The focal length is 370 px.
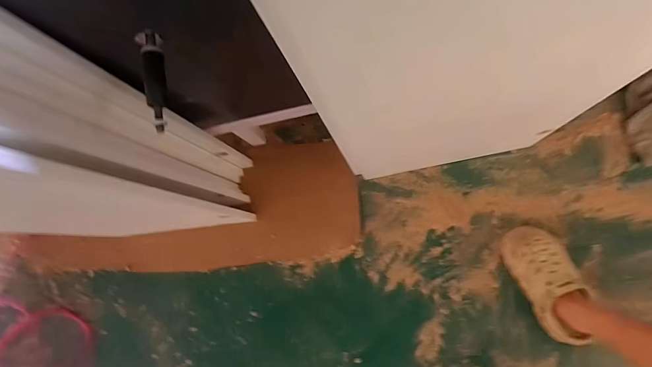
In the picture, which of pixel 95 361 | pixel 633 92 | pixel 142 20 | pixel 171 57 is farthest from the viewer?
pixel 95 361

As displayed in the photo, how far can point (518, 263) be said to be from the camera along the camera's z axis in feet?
2.808

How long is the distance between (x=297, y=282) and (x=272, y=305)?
9.3cm

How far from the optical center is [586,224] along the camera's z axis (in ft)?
2.887

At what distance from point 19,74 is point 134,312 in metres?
0.813

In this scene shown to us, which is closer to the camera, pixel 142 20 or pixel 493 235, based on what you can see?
pixel 142 20

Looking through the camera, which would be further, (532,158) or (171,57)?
(532,158)

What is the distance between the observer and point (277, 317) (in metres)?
0.987

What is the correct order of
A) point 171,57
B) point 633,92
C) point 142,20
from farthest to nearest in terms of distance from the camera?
1. point 633,92
2. point 171,57
3. point 142,20

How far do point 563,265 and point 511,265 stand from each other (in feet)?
0.349

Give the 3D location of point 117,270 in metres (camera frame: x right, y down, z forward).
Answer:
(-0.610, 0.255, 1.075)

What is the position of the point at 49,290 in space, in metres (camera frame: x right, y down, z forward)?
(-0.809, 0.311, 1.077)

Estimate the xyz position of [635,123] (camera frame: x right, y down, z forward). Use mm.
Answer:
(754, -145, 896)

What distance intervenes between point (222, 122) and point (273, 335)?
1.889 feet

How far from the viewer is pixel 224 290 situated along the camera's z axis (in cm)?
103.1

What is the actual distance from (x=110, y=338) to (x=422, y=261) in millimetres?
958

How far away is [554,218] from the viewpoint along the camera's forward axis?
2.982 ft

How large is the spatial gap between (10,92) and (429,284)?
884 mm

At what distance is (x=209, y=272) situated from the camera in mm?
1036

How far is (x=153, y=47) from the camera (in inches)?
18.04

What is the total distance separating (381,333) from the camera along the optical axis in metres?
0.951

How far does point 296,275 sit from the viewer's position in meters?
0.995

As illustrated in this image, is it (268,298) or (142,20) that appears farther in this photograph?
(268,298)
